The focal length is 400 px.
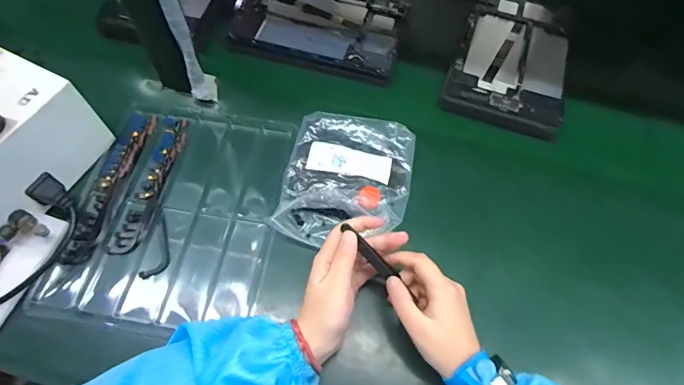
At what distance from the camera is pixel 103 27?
565 mm

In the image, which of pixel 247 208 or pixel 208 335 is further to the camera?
pixel 247 208

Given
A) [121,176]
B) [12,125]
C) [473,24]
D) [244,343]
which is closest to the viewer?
[244,343]

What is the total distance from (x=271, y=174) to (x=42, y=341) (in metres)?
0.278

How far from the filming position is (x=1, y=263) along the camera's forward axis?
41.0cm

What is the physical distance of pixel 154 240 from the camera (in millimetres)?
436

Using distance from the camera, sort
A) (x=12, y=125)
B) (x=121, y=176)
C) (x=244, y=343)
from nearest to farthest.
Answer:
(x=244, y=343) → (x=12, y=125) → (x=121, y=176)

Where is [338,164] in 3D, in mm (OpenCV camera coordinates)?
(-5, -33, 471)

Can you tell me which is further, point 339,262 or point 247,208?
point 247,208

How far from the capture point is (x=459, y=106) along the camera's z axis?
1.741 feet

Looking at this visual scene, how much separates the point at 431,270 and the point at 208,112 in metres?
0.346

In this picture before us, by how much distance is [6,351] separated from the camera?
0.385 metres

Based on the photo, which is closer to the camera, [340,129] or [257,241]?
[257,241]

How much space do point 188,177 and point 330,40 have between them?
0.903 feet

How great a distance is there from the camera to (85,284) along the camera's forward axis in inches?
16.21

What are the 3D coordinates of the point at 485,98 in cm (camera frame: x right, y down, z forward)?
(18.8, -12.3, 52.4)

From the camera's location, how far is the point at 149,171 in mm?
476

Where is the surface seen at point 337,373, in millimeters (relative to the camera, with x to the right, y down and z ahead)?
(-4, 174, 386)

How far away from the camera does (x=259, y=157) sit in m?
0.486

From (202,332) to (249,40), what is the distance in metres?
0.398

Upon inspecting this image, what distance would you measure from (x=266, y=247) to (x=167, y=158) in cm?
17.3

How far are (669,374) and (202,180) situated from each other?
20.83 inches

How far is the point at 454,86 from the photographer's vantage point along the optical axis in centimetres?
53.4
